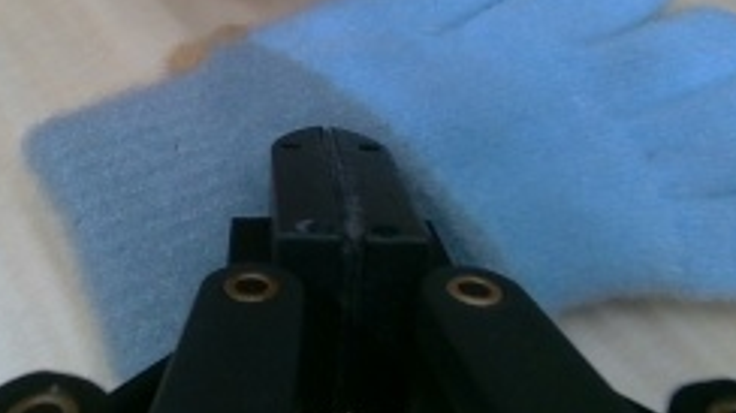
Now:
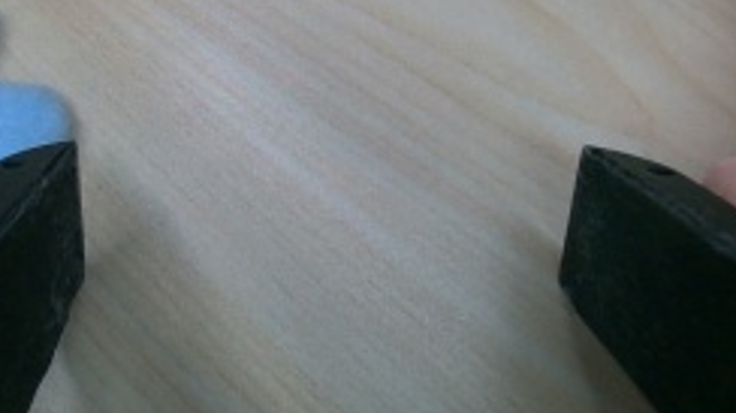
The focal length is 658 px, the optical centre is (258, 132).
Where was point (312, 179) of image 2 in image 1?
hidden
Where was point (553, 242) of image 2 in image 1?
out of view
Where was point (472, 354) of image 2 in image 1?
out of view
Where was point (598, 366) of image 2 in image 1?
out of view
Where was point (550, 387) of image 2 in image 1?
out of view
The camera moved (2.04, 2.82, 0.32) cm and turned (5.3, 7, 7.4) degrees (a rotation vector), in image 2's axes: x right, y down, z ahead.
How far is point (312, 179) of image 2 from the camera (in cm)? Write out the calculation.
Same point in image 1: hidden, so can't triangulate
Depth ≈ 11.2 cm
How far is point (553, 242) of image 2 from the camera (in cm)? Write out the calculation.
Same point in image 1: out of view, so can't triangulate
Depth ≈ 10.6 cm
